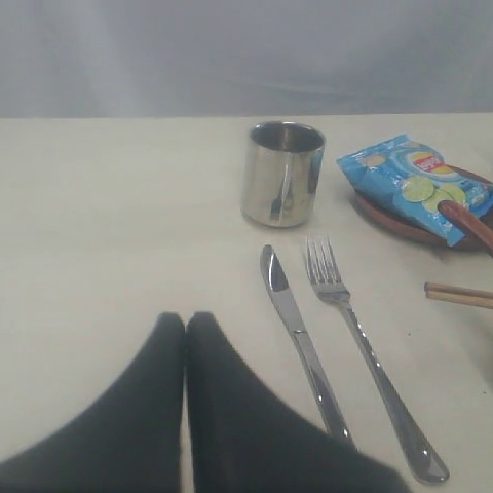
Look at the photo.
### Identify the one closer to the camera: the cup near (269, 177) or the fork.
the fork

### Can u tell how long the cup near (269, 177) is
10 centimeters

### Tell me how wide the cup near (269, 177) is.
6 centimeters

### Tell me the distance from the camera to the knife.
40 centimeters

